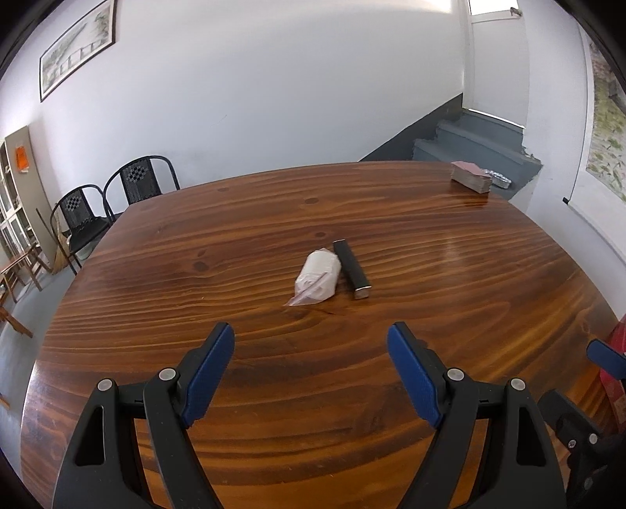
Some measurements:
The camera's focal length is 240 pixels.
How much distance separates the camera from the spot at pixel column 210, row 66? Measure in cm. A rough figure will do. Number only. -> 110
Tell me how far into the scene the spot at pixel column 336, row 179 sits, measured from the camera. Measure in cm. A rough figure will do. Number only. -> 50
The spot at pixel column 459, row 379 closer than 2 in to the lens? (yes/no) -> No.
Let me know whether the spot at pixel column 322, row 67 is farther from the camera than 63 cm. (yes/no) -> Yes.
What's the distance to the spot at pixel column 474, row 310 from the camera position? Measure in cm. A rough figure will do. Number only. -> 21
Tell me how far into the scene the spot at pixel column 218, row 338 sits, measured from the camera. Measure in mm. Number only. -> 94
